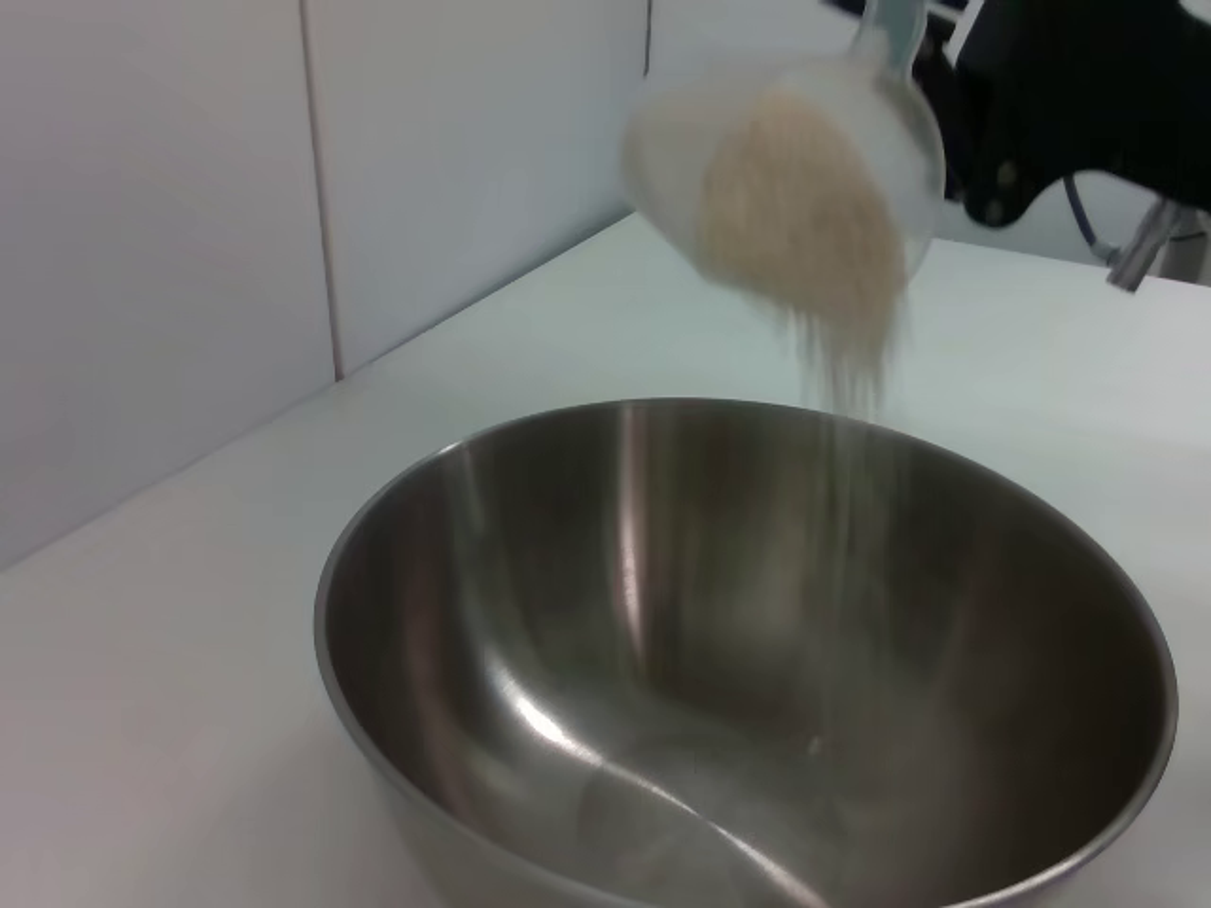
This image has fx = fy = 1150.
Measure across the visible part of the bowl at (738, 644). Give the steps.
True size ≈ 20.8 cm
Edges: (316, 653), (1168, 653)
Apparent size = 1168 − 316 = 852 px
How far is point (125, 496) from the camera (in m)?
0.498
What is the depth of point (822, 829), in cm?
34.7
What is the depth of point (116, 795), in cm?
35.5
